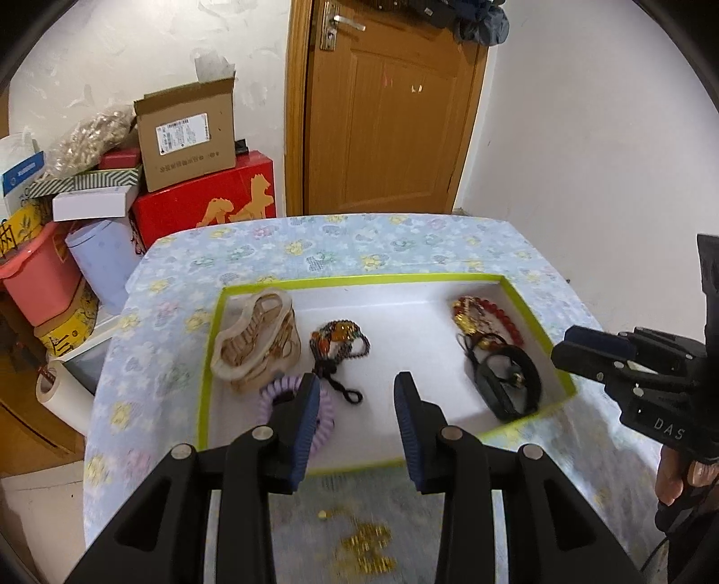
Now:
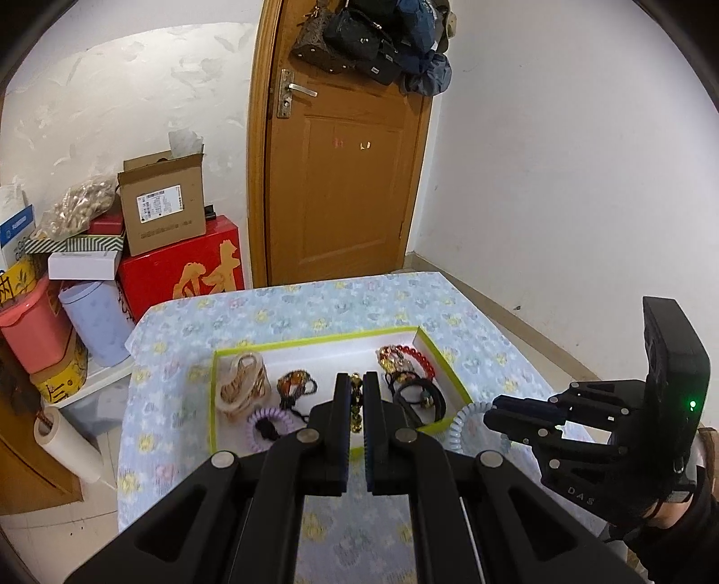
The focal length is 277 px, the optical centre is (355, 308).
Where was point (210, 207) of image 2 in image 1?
[241, 141]
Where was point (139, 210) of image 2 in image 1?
[158, 141]
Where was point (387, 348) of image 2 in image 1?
[463, 300]
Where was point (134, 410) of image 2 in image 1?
[112, 368]
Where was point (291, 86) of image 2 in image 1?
[336, 18]
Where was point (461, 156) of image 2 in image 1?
[517, 112]
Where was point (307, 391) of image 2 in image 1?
[354, 353]
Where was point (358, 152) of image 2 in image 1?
[408, 94]
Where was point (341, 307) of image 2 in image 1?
[399, 244]
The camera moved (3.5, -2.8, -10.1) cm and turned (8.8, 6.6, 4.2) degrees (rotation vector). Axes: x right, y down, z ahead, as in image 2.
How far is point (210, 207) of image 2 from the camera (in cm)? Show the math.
In image 1: (241, 141)
Lens distortion: too large to triangulate
Depth by eye ≈ 79.8 cm
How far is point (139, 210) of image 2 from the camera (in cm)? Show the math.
In image 1: (158, 141)
Lens distortion: too large to triangulate
Depth by eye ≈ 52.5 cm
